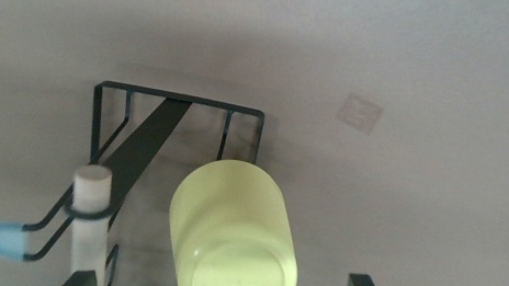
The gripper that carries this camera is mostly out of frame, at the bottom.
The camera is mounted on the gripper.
Relative to my gripper, is the black cup holder @ (x=149, y=145) on the left or the right?
Left
For alignment with the black cup holder @ (x=149, y=145), how much vertical motion in the tool frame does the gripper need (centimeters)?
Up by 4.2 cm
How far ahead of the fingertips is the yellow cup @ (x=232, y=247), measured along the gripper's pointing direction (centimeters)?
4.0 cm
